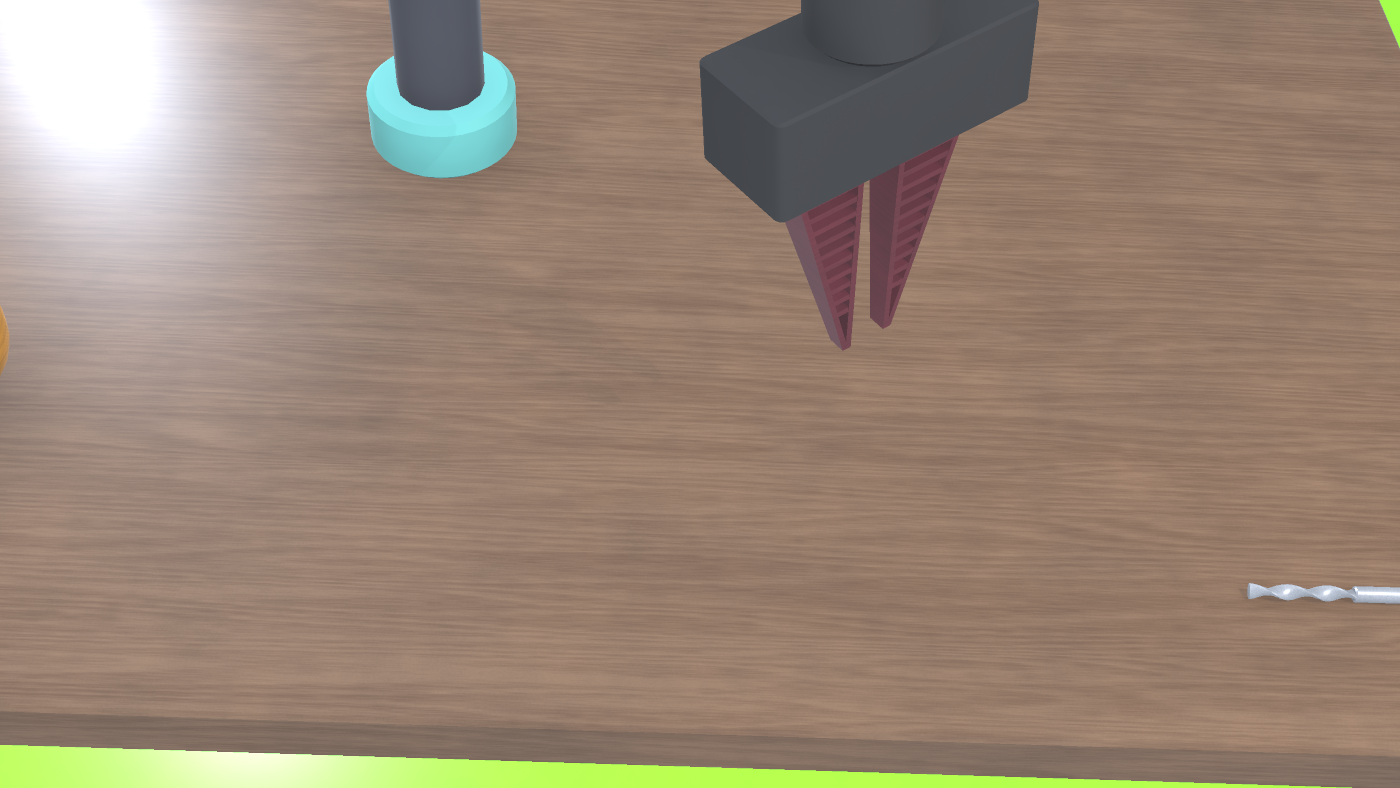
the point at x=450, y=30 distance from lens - 852 millimetres
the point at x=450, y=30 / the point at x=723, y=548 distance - 297 millimetres
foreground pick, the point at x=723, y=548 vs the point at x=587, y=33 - the point at x=723, y=548
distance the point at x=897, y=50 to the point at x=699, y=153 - 349 millimetres
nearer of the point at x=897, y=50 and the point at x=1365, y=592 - the point at x=897, y=50
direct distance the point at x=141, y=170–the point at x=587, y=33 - 261 millimetres
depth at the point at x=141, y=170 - 897 millimetres
